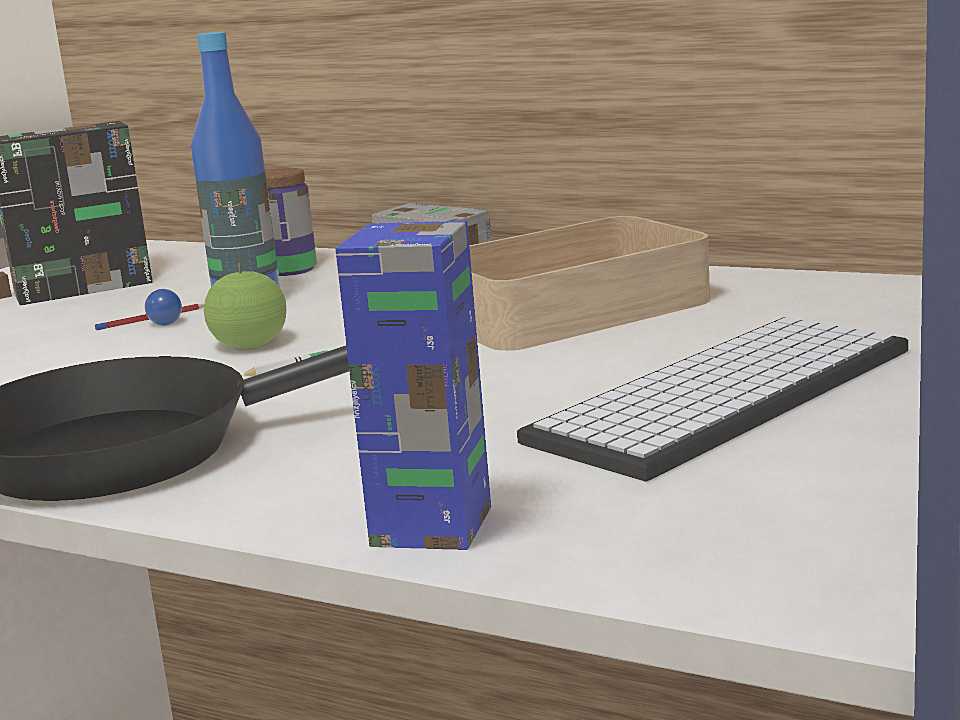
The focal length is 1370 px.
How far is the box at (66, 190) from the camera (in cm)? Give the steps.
Real span ≈ 19.9 cm
Endpoints: (57, 129), (83, 294)
Span in the image = √((83 − 57)² + (294 − 129)²) = 167 px
Distance from the camera = focal length × real span / span in the image = 1370 × 19.9 / 167 = 163.3 cm
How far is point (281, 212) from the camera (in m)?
1.642
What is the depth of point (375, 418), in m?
0.882
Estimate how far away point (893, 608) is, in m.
0.780
